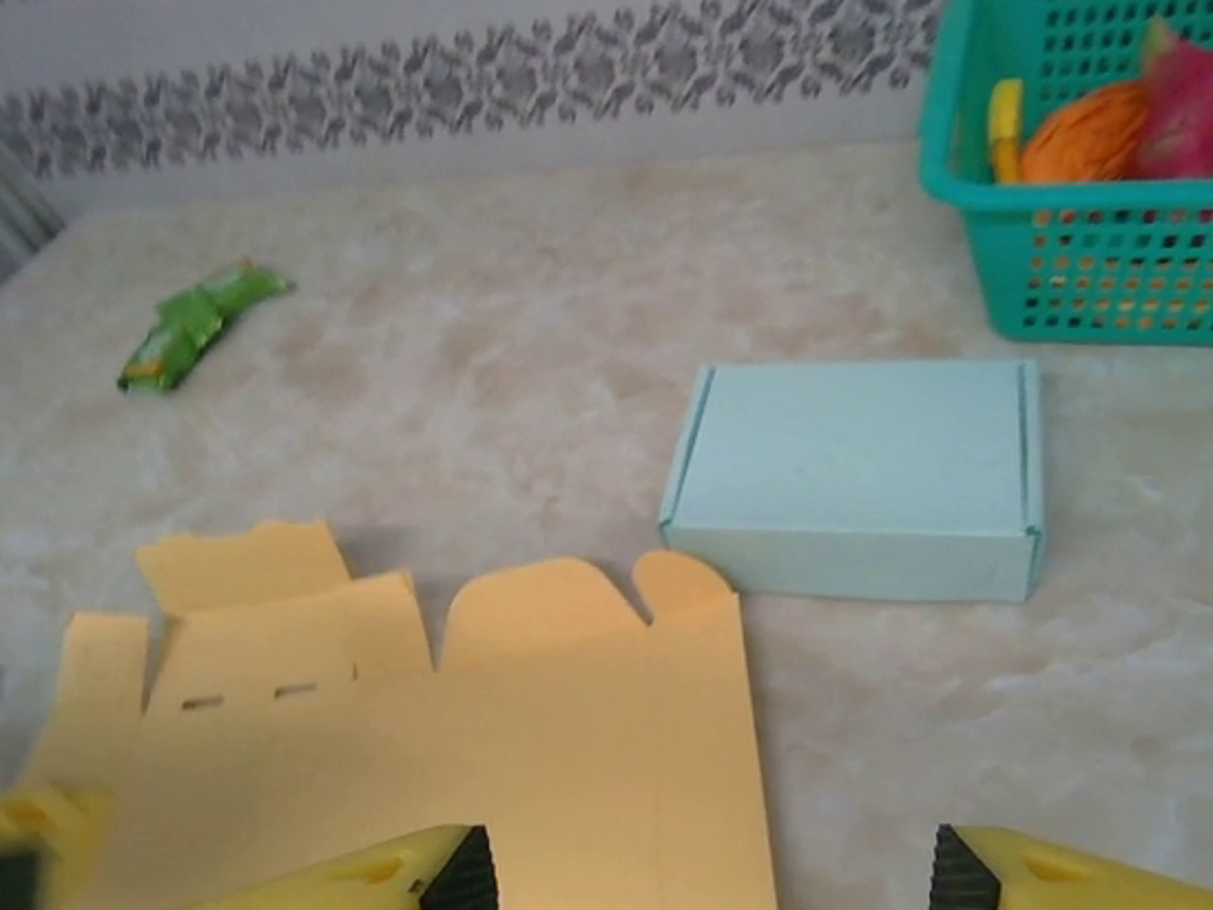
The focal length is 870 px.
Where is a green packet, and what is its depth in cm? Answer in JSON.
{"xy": [193, 319], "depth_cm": 59.1}
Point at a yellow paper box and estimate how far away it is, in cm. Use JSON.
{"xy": [302, 736], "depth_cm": 38.3}
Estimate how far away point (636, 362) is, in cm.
50.1
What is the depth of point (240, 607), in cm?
41.5
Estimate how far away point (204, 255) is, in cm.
69.3
